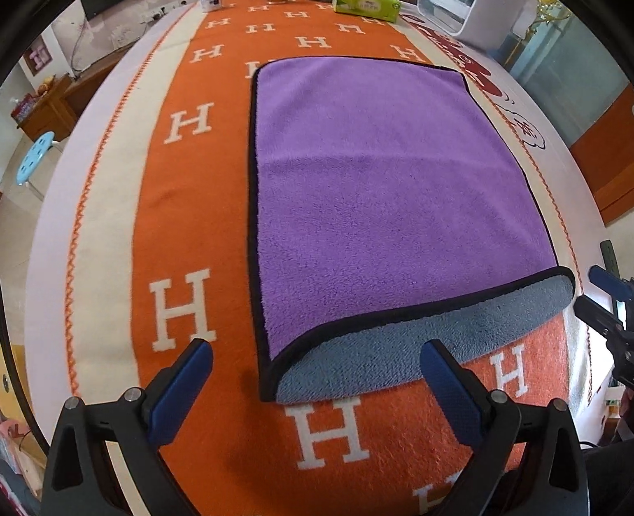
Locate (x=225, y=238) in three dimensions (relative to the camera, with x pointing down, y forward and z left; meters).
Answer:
(-0.013, 0.158, 0.059)

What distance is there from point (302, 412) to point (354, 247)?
105 millimetres

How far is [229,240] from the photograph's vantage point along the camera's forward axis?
0.516 ft

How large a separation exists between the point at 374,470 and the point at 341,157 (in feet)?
0.725

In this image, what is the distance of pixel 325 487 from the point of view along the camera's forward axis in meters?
0.110

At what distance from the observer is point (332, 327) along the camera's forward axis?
122 mm

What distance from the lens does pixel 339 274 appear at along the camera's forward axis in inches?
5.93

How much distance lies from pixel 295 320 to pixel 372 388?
58 millimetres

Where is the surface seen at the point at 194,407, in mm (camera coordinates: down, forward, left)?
(90, 121, 74)

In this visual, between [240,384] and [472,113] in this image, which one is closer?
[240,384]

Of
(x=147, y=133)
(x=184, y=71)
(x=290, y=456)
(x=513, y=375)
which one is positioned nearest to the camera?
(x=290, y=456)

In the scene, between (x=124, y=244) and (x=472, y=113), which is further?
(x=472, y=113)

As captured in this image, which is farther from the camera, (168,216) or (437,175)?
(437,175)

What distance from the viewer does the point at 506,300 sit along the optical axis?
0.146 m

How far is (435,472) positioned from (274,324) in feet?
0.516

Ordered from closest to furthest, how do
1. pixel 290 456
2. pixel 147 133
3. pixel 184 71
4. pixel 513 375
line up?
pixel 290 456, pixel 513 375, pixel 147 133, pixel 184 71

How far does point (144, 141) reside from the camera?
18.2 cm

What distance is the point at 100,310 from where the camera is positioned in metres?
0.131

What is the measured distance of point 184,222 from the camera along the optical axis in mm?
159

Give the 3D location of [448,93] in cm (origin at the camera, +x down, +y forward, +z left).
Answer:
(-21.0, 23.8, -16.6)

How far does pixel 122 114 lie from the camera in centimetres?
19.7

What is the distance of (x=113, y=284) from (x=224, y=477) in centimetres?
15.2

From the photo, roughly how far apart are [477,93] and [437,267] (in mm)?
326
